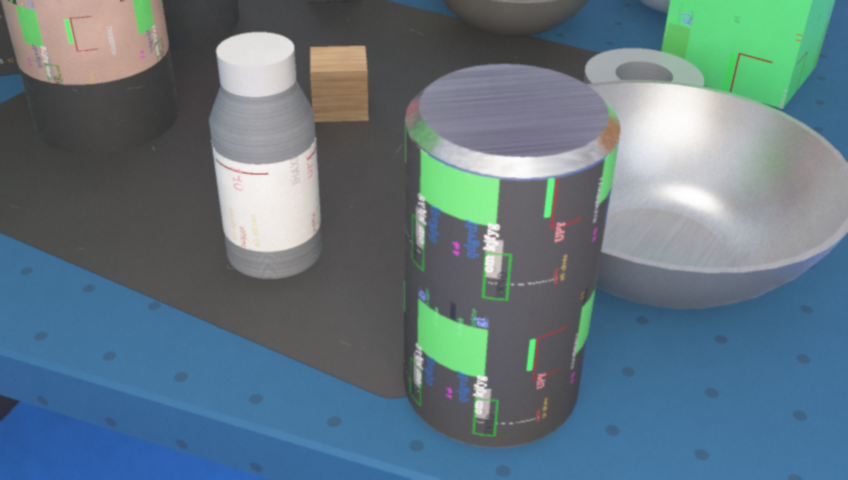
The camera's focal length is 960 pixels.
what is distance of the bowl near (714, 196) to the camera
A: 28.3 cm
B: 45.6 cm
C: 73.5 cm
B
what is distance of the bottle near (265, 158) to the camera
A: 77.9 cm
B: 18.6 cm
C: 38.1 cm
C
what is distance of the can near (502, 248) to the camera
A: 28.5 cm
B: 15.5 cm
A
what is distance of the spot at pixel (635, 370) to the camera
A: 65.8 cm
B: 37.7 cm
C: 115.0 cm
B
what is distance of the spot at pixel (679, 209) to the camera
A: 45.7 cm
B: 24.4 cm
A
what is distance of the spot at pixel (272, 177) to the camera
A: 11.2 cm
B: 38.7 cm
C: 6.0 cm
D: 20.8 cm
B
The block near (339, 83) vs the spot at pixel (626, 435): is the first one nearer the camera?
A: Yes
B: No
B
